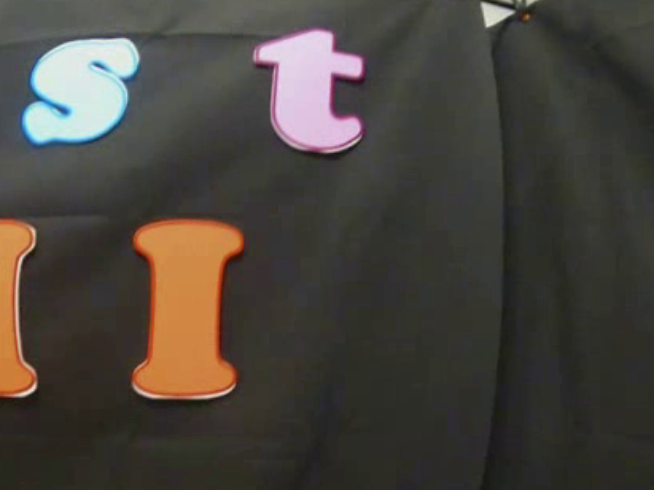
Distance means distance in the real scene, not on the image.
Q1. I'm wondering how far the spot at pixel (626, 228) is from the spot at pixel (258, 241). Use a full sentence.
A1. The Euclidean distance from the spot at pixel (258, 241) to the spot at pixel (626, 228) measures 58.3 cm.

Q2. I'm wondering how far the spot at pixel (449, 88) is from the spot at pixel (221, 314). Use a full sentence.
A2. The Euclidean distance from the spot at pixel (221, 314) to the spot at pixel (449, 88) measures 63.4 cm.

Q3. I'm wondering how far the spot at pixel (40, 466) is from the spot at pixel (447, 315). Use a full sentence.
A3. The Euclidean distance from the spot at pixel (447, 315) to the spot at pixel (40, 466) measures 74.0 cm.

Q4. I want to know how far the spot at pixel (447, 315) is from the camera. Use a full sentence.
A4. The spot at pixel (447, 315) has a depth from the camera of 88.0 cm.

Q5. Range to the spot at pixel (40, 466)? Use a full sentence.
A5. The camera depth at the spot at pixel (40, 466) is 67.0 cm.

